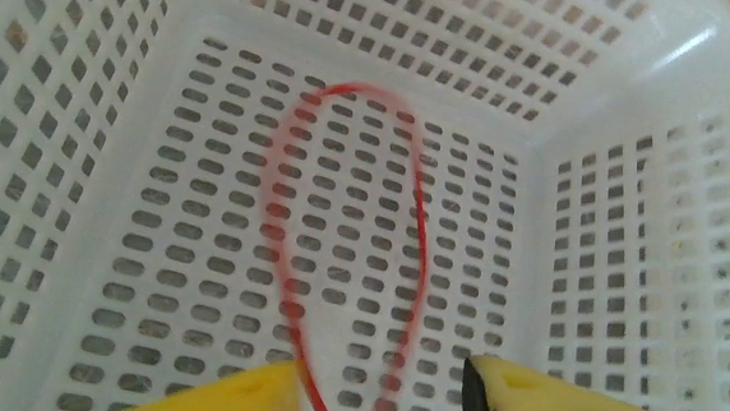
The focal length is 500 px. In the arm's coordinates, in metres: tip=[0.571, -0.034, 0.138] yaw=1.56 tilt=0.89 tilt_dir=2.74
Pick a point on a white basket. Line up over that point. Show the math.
White basket: pixel (592, 93)
Spot straight below the gripper: (263, 385)
Error right in the picture ≈ 0.138 m
Error up in the picture ≈ 0.128 m
Picture right, in the arm's axes = (cos(yaw), sin(yaw)) = (cos(1.56), sin(1.56)) = (0.011, 1.000)
Picture up, in the arm's axes = (-sin(yaw), cos(yaw)) = (-1.000, 0.011)
Move = error right · picture right + error up · picture up = 0.138 · (0.011, 1.000) + 0.128 · (-1.000, 0.011) = (-0.126, 0.139) m
Goal = tip + move = (0.571, -0.034) + (-0.126, 0.139) = (0.445, 0.105) m
Distance to move = √((-0.126)² + 0.139²) = 0.188 m
Lined up to begin with (within 0.02 m)? 0.188 ≥ 0.02, so no
